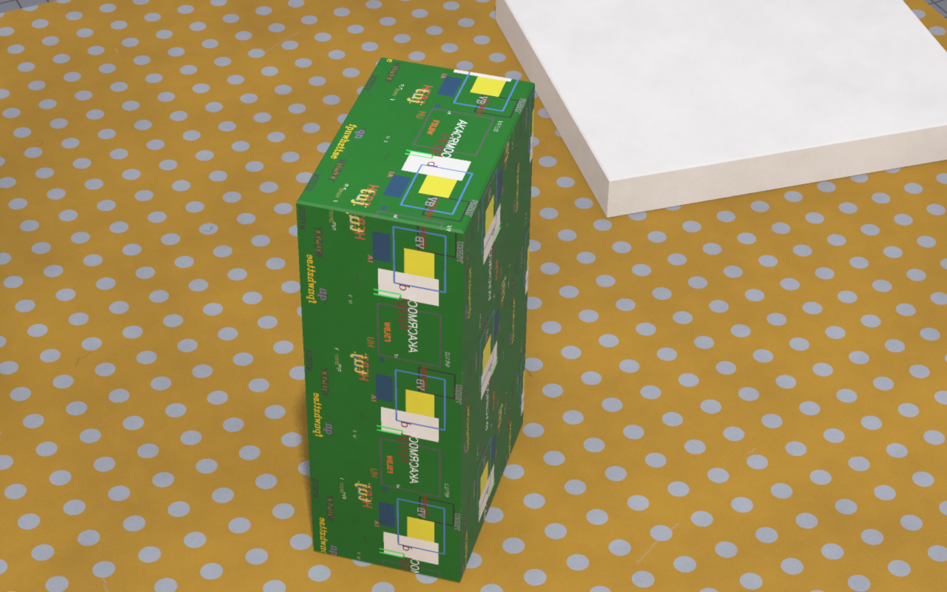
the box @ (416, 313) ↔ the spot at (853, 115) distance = 0.36 metres
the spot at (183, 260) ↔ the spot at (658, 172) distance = 0.22 metres
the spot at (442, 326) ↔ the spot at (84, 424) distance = 0.21 metres
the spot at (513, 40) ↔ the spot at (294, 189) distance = 0.16 metres
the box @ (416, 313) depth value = 0.74 metres
